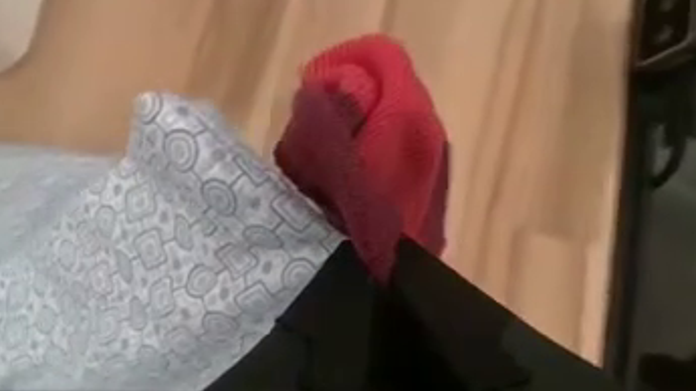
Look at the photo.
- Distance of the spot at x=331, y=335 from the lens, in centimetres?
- 7.1 centimetres
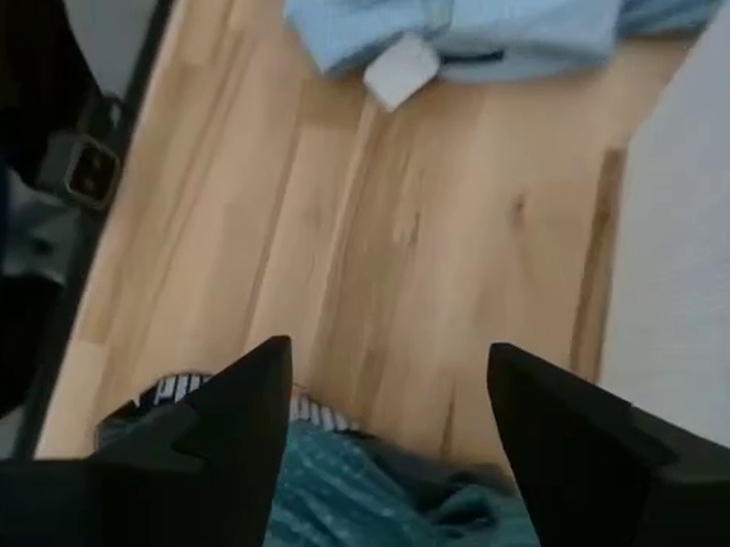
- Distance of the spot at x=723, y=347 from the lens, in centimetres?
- 18.1 centimetres
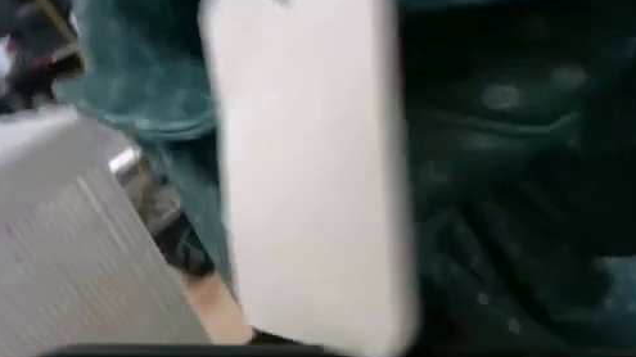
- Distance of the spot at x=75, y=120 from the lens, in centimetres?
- 20.3 centimetres
